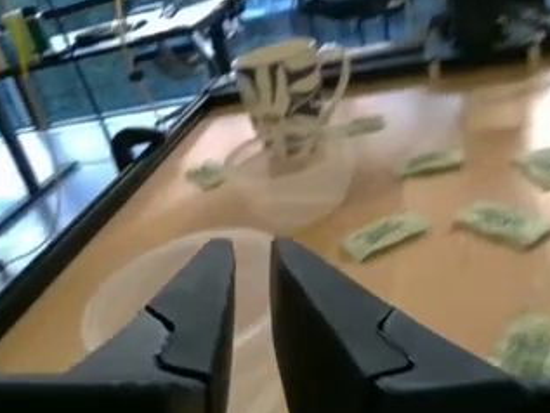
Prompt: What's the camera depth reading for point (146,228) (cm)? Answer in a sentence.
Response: That's 53.1 centimeters.

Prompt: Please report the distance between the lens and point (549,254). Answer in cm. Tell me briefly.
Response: Roughly 37.4 centimeters from the viewpoint.

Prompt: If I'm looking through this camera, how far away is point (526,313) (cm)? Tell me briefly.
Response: About 33.3 centimeters.

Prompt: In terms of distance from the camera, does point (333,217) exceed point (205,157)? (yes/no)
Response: no

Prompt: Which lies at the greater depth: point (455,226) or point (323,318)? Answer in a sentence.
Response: Point (455,226) is the farther one.

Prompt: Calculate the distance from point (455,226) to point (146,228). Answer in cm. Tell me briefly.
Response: approx 27.3 centimeters

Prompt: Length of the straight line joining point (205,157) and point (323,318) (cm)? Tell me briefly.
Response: Around 59.1 centimeters, point to point.

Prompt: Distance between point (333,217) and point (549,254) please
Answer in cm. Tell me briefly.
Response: Just about 15.6 centimeters.

